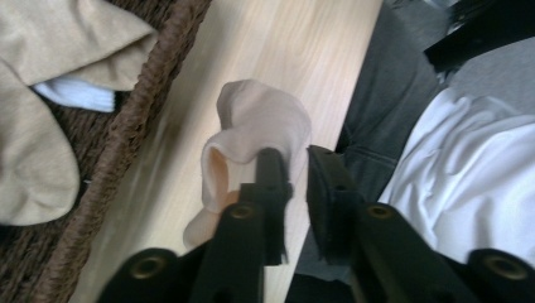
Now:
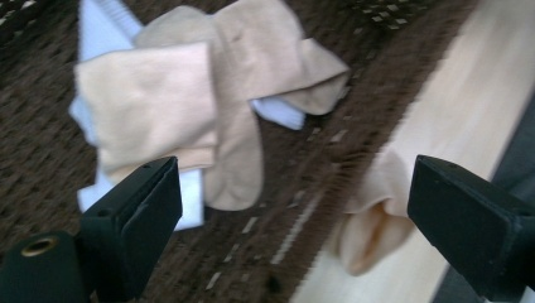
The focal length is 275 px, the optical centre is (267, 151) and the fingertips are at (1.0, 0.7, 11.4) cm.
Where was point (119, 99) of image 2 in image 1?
out of view
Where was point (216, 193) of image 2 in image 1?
[14, 208]
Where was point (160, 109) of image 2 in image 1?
out of view
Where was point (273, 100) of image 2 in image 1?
[66, 81]
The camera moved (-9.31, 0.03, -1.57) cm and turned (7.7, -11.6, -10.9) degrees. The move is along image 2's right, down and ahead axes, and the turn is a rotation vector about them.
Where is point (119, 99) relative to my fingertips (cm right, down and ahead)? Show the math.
In image 1: out of view, so can't triangulate
Depth: about 17.0 cm
Right of the camera: about -9.3 cm
Down from the camera: about -3.3 cm
From the fingertips = (right, down, depth) - fingertips = (-9.3, -3.3, 17.0) - (1.0, 0.7, 11.4) = (-10.3, -4.0, 5.6) cm
Between the fingers? no
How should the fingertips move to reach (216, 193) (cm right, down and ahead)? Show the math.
In image 1: (14, 208)
Lens distortion: small
Without the rotation = (14, 208) rotated by (-7.7, 11.6, 10.9) degrees = (89, 198)
Disparity in x = 89 - 216 = -127 px
Pixels from centre = 89 - 267 = -178 px
Depth = (focal length * move right - pixels from centre * move ahead) / disparity = (275 * (-9.31) - (-178) * (-1.57)) / (-127) = (-2560.25 - 279.46) / (-127) = -2839.71 / (-127) = 22.4 cm
Right of the camera = (x - centre x) * depth / focal length = (216 - 267) * 22.4 / 275 = -4.2 cm
Down from the camera = (y - centre y) * depth / focal length = (193 - 151) * 22.4 / 275 = 3.4 cm
From the fingertips = (right, down, depth) - fingertips = (-4.2, 3.4, 22.4) - (1.0, 0.7, 11.4) = (-5.2, 2.7, 11.0) cm
Between the fingers? no
